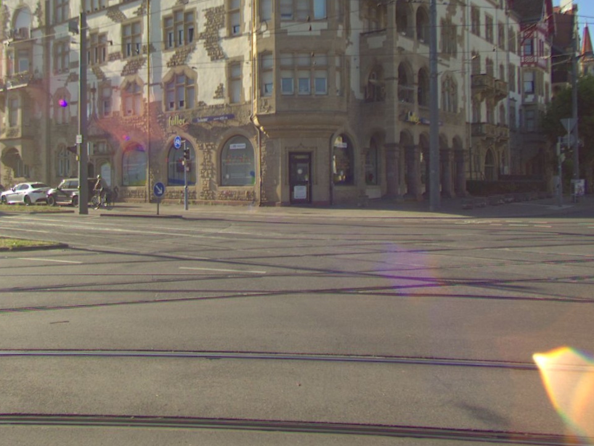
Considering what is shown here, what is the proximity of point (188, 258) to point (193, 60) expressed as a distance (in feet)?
84.0

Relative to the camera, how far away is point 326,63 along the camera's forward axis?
30399 millimetres

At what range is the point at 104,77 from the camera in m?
38.7

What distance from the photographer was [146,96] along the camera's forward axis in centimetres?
3640

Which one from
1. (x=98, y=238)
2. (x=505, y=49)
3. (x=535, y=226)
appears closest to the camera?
(x=98, y=238)

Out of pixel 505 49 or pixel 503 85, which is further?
pixel 505 49

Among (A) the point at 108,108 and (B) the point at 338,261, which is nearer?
(B) the point at 338,261

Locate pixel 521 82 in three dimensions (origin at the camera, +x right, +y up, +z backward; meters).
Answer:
(20.97, 13.05, -62.05)

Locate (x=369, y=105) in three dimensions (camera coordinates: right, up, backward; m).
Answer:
(3.88, 6.24, -34.47)

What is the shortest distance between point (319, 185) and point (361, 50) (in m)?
8.32

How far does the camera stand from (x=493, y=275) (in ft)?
30.9

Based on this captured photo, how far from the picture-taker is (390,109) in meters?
33.9

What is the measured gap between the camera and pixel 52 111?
42.1 m

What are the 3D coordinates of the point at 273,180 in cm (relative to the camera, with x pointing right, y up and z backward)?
(-123, 210, -3157)

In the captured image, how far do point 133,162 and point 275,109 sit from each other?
42.6ft

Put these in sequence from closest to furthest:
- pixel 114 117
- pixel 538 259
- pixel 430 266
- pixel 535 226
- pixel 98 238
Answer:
1. pixel 430 266
2. pixel 538 259
3. pixel 98 238
4. pixel 535 226
5. pixel 114 117

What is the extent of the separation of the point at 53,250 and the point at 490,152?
48.2m

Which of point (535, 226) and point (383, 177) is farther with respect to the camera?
point (383, 177)

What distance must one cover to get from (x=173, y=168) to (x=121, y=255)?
85.4ft

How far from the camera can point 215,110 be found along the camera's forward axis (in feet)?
110

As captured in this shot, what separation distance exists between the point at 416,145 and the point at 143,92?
53.7 ft

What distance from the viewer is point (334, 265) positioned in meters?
10.1

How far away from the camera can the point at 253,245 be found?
43.2 feet
